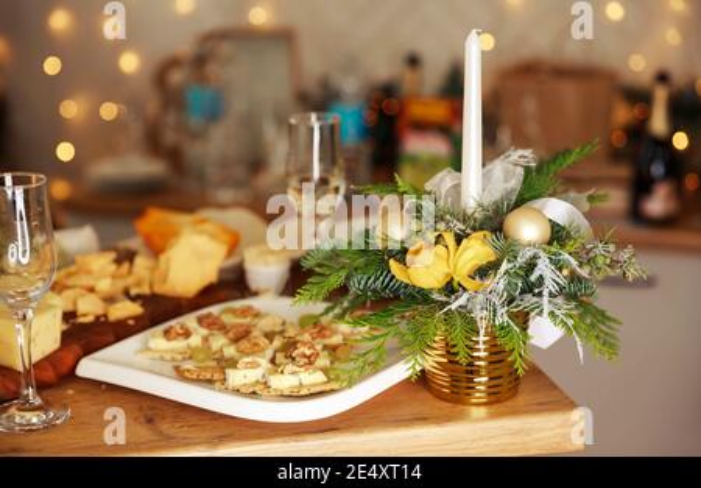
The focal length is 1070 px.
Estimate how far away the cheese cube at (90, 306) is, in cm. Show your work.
Opposite edges: (75, 305), (106, 305)
Real size ≈ 3.5 cm
Apparent size = 106 - 75 = 31 px
Distance = focal length × real size / apparent size = 1070 × 3.5 / 31 = 120.8 cm
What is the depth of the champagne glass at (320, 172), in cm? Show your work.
Opposite edges: (314, 112), (320, 246)
Real size ≈ 16.7 cm
Apparent size = √((320 - 314)² + (246 - 112)²) = 134 px
Distance = focal length × real size / apparent size = 1070 × 16.7 / 134 = 133.4 cm
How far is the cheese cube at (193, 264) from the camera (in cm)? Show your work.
Opposite edges: (155, 262), (224, 262)
Real size ≈ 8.3 cm
Apparent size = 224 - 155 = 69 px
Distance = focal length × real size / apparent size = 1070 × 8.3 / 69 = 128.7 cm
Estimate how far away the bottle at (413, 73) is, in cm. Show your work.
Opposite edges: (412, 51), (412, 96)
Real size ≈ 10.7 cm
Apparent size = 96 - 51 = 45 px
Distance = focal length × real size / apparent size = 1070 × 10.7 / 45 = 254.4 cm
